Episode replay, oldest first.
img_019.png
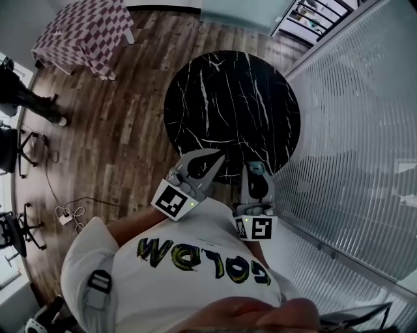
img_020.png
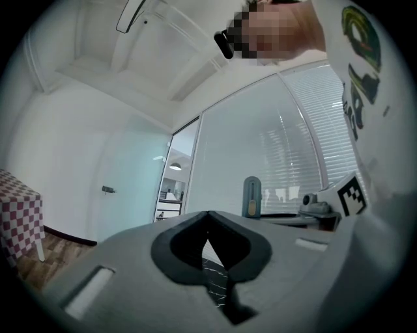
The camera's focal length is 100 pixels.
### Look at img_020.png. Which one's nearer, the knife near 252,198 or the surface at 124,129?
The knife near 252,198.

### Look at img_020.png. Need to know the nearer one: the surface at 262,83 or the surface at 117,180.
The surface at 262,83.

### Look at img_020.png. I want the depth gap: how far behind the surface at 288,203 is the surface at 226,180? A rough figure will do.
~344 millimetres.

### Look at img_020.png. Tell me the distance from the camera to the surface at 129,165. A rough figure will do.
~1403 millimetres.

